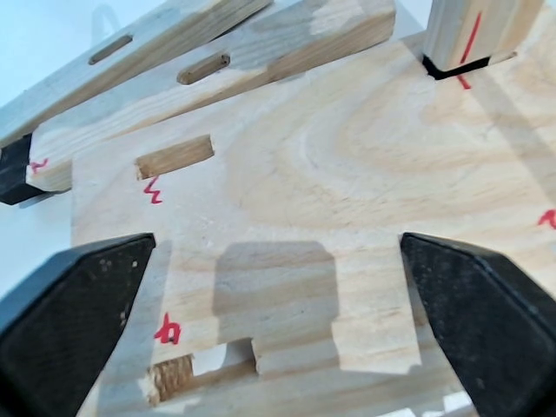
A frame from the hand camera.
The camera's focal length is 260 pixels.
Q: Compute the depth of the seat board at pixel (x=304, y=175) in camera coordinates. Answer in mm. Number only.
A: 108
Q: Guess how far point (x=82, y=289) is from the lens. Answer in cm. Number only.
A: 6.5
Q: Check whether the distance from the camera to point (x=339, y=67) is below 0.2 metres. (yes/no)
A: Yes
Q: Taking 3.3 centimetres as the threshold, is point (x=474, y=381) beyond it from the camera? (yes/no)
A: Yes
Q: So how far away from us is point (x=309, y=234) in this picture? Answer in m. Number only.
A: 0.100
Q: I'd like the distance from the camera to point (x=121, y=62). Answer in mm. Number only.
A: 171
